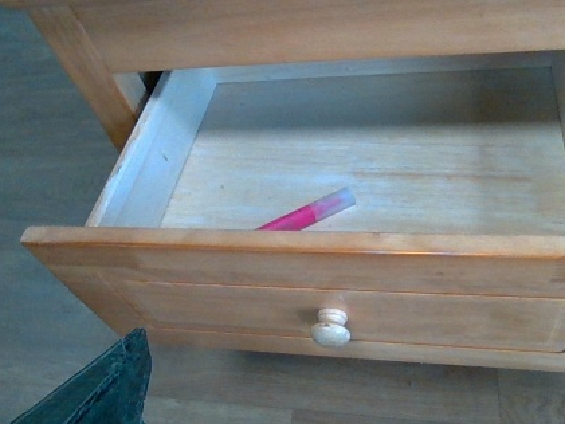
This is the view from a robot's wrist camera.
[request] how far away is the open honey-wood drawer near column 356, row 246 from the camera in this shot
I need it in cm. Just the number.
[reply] 27.3
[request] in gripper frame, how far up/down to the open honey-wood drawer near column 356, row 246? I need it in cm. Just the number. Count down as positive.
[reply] 7.8
